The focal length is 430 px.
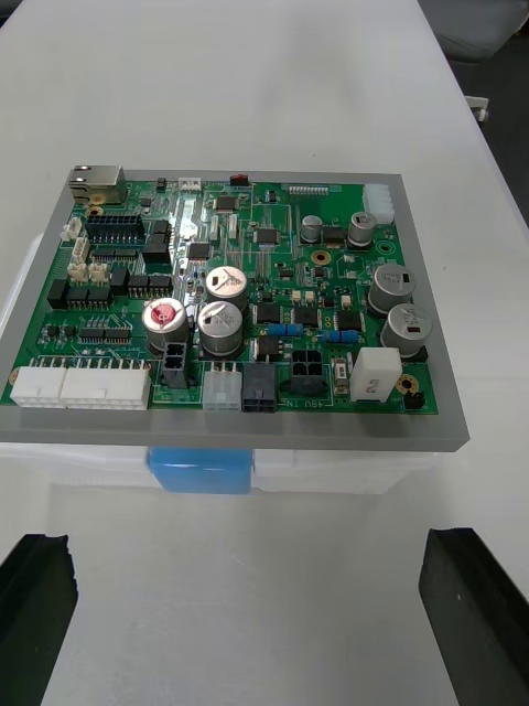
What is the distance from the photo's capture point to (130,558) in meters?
0.281

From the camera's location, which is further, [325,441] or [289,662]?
[289,662]

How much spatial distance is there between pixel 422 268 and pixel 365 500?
0.555 ft

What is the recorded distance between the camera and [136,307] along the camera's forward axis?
195mm

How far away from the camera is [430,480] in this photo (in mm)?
307

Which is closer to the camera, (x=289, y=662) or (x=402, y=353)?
(x=402, y=353)

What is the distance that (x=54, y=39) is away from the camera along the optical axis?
684 millimetres

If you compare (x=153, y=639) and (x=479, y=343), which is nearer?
(x=153, y=639)

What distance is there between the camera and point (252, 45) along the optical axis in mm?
677

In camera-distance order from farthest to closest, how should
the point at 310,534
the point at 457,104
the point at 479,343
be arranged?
the point at 457,104 > the point at 479,343 > the point at 310,534

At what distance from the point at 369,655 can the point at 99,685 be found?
0.510ft

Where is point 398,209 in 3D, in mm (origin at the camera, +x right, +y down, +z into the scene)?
(75, -77, 234)

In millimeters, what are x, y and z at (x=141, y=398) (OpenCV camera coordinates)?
(-44, 18, 160)

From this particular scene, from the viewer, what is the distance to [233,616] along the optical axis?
262mm

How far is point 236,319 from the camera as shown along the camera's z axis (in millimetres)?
170

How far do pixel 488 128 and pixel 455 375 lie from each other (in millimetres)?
2209

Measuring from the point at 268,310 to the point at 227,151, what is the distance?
401 mm

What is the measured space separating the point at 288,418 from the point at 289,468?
0.169ft

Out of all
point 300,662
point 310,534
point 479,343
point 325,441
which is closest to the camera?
point 325,441

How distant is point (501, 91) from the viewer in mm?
2223

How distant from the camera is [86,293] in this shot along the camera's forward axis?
0.193 meters

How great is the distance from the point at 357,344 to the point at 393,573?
0.175 meters

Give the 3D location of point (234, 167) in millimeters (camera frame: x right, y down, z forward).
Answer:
(-31, -215, 504)
